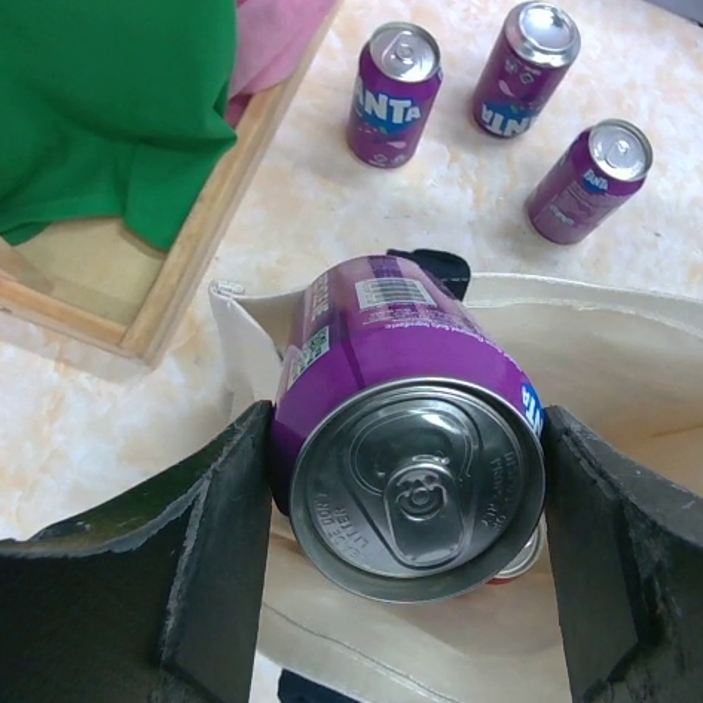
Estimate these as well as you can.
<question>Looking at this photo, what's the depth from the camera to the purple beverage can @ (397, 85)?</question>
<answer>Somewhere near 0.422m.</answer>
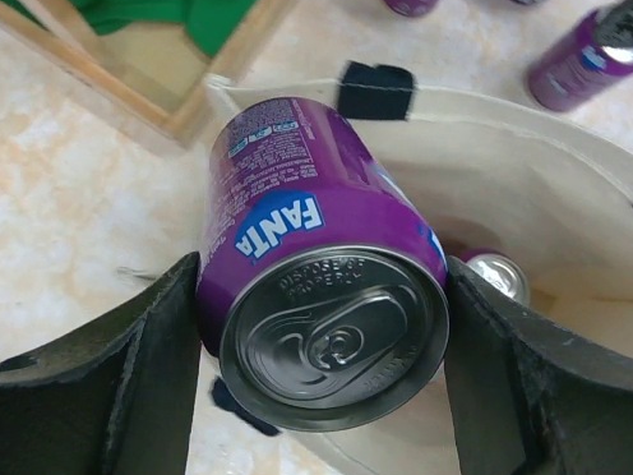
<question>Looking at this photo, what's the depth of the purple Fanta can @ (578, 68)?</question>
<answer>Somewhere near 0.424m.</answer>
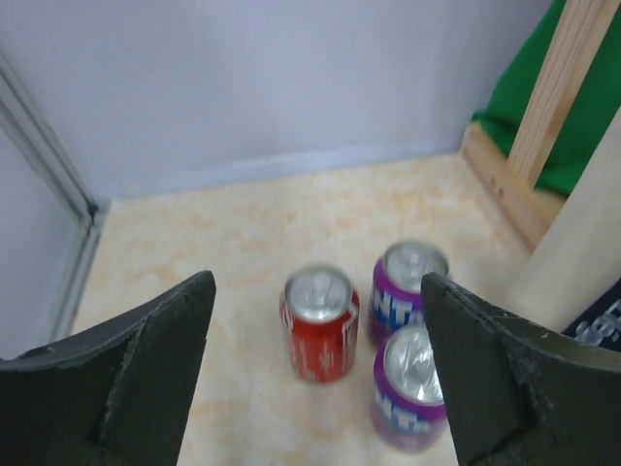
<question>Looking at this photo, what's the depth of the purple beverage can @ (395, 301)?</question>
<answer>Somewhere near 0.301m.</answer>
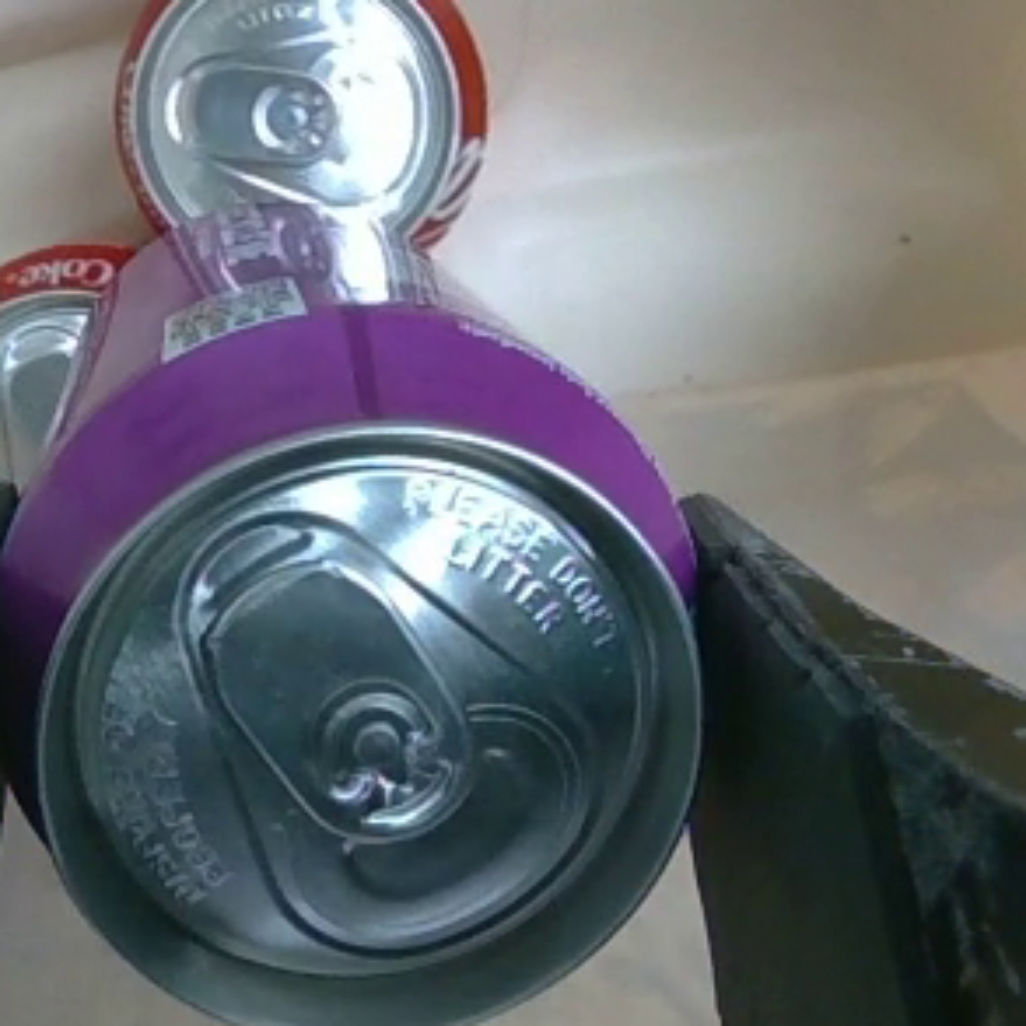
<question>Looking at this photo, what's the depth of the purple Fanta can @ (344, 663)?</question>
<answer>Somewhere near 0.105m.</answer>
